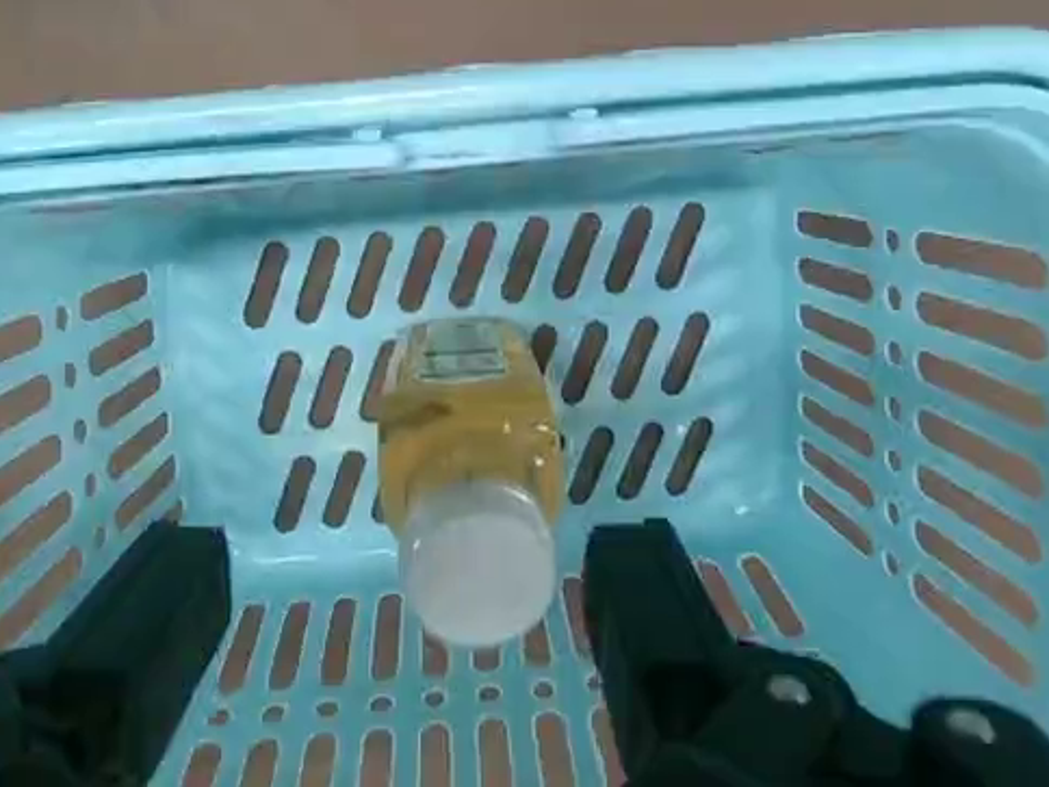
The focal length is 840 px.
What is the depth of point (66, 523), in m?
0.264
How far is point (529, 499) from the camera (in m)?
0.219
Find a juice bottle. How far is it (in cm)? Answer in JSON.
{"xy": [464, 462], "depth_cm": 23.0}
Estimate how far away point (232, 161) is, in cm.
17.0
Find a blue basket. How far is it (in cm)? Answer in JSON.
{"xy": [417, 137], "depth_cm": 17.9}
